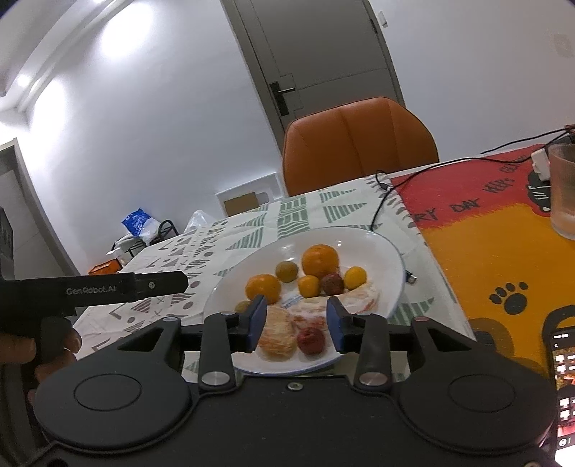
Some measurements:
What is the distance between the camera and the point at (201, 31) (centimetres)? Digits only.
133.0
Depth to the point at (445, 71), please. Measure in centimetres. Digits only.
87.0
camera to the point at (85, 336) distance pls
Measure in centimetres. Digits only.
36.4
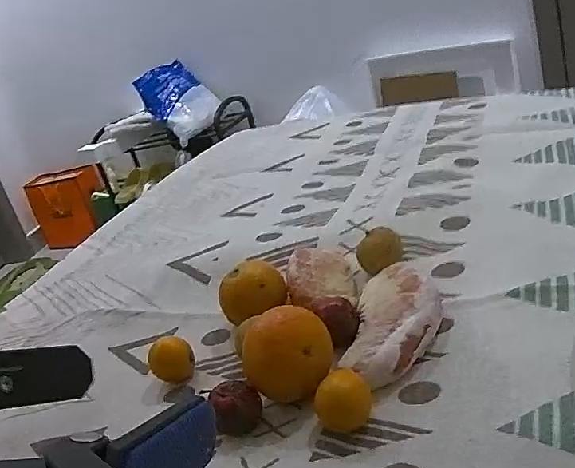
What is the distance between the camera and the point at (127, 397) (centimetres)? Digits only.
31.0
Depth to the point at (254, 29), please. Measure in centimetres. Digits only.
195.8
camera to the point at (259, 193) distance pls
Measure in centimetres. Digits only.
51.0
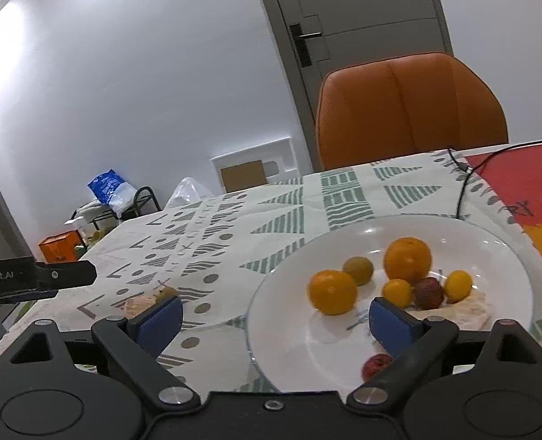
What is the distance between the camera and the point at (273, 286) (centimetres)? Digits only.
27.1
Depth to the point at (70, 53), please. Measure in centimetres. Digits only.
165.7
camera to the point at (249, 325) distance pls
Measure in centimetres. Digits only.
22.9
